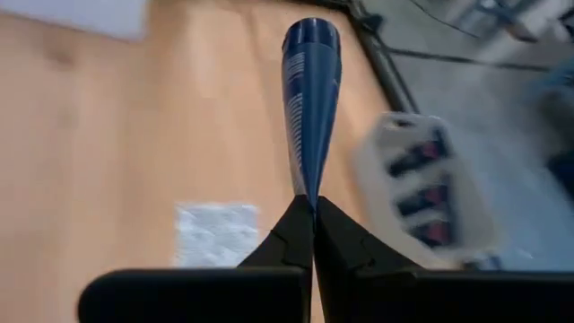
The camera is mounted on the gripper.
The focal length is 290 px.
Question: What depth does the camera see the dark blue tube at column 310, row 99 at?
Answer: 0.119 metres.

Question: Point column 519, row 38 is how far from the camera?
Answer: 2.727 metres.

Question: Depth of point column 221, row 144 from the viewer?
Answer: 0.375 metres.

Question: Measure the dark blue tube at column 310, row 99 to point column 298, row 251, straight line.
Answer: 0.071 metres.

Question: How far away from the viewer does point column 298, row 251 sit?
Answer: 0.065 metres.

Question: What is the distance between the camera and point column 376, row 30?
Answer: 0.614 metres.

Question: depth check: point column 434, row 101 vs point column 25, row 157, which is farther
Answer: Point column 434, row 101.

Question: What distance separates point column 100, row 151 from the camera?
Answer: 0.319 metres.

